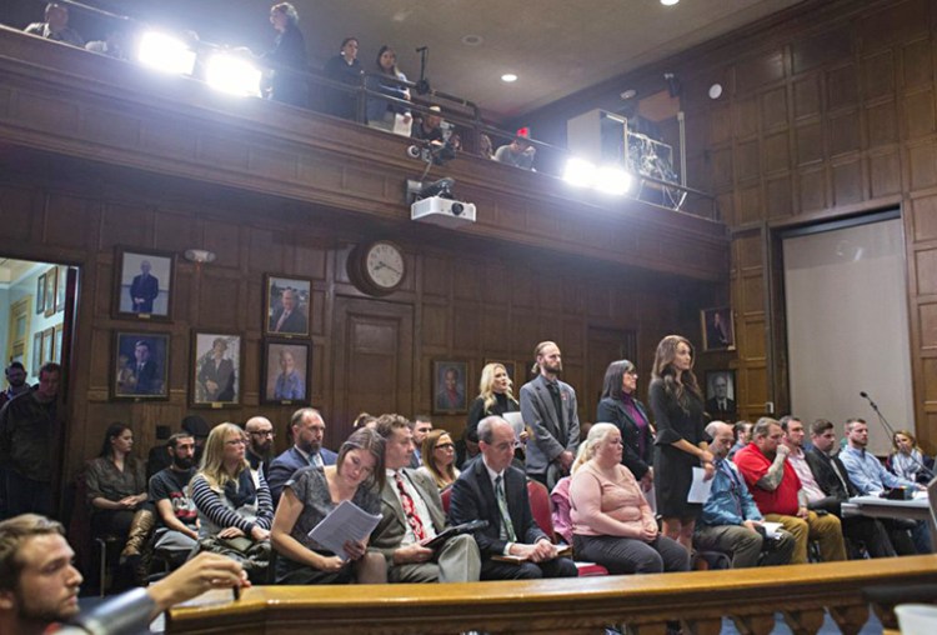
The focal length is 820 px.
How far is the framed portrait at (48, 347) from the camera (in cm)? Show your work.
Opposite edges: (48, 328), (47, 362)
Real size: about 36.1 cm
Apparent size = sqrt((48 - 47)^2 + (362 - 328)^2) = 34 px
Distance = focal length * real size / apparent size = 820 * 36.1 / 34 = 870.6 cm
